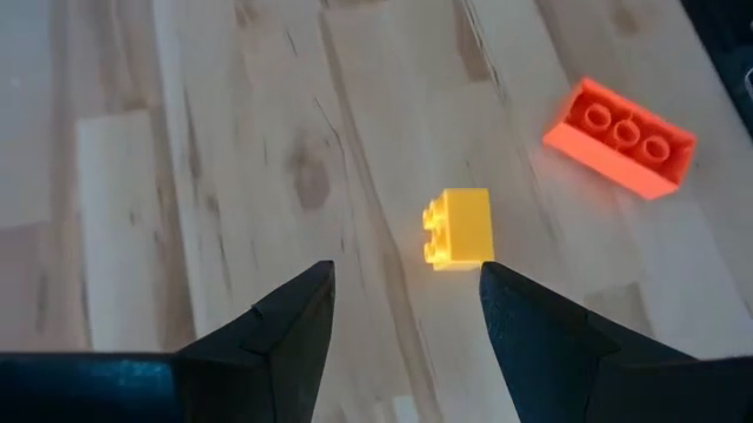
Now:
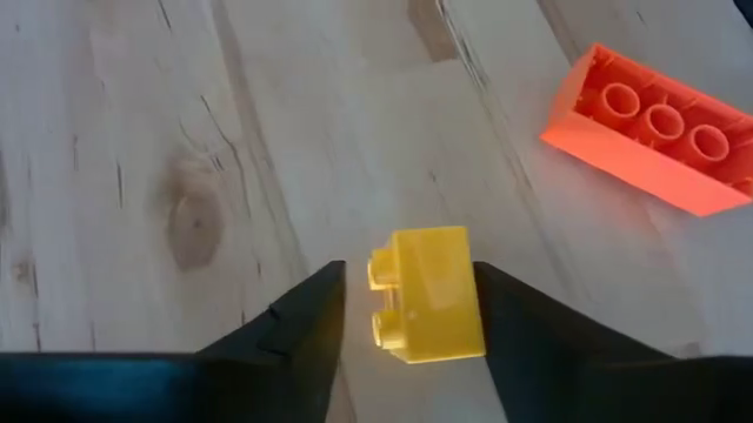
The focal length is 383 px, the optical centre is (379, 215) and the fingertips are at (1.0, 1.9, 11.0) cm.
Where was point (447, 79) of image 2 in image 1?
[481, 95]
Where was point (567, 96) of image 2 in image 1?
[562, 112]
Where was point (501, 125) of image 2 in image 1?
[516, 128]
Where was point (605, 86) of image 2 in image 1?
[588, 106]
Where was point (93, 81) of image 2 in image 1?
[244, 85]
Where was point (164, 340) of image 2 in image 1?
[294, 254]
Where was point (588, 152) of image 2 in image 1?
[574, 151]
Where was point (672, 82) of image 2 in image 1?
[635, 106]
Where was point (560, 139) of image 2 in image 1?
[555, 141]
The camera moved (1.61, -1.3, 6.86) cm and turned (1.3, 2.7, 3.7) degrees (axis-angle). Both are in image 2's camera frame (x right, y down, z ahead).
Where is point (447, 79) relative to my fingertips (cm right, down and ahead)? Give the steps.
Same point in image 1: (481, 95)
Lens distortion: small
With the camera's turn undone = (481, 95) rotated by (-1.3, -2.7, -3.7) degrees = (454, 100)
Disparity in y = 100 − 79 = 21 px
Pixels from centre = 100 − 215 = -115 px
Depth = (focal length × move down − pixels from centre × move ahead) ÷ disparity = (383 × (-1.3) − (-115) × 6.86) ÷ 21 = (-497.9 − (-788.9)) ÷ 21 = 291 ÷ 21 = 13.9 cm
Right of the camera = (x − centre x) × depth ÷ focal length = (447 − 379) × 13.9 ÷ 383 = 2.5 cm
Down from the camera = (y − centre y) × depth ÷ focal length = (79 − 215) × 13.9 ÷ 383 = -4.9 cm
From the fingertips = (right, down, depth) − fingertips = (2.5, -4.9, 13.9) − (1.0, 1.9, 11.0) = (1.5, -6.8, 2.9) cm
Between the fingers? no
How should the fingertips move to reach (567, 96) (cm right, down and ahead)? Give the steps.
Same point in image 1: (562, 112)
Lens distortion: small
With the camera's turn undone = (562, 112) rotated by (-1.3, -2.7, -3.7) degrees = (533, 113)
Disparity in x = 533 − 567 = -34 px
Pixels from centre = 533 − 379 = 154 px
Depth = (focal length × move right − pixels from centre × move ahead) ÷ disparity = (383 × 1.61 − 154 × 6.86) ÷ (-34) = (616.63 − 1056.44) ÷ (-34) = -439.81 ÷ (-34) = 12.9 cm
Right of the camera = (x − centre x) × depth ÷ focal length = (567 − 379) × 12.9 ÷ 383 = 6.3 cm
Down from the camera = (y − centre y) × depth ÷ focal length = (96 − 215) × 12.9 ÷ 383 = -4.0 cm
From the fingertips = (right, down, depth) − fingertips = (6.3, -4.0, 12.9) − (1.0, 1.9, 11.0) = (5.3, -5.9, 1.9) cm
Between the fingers? no
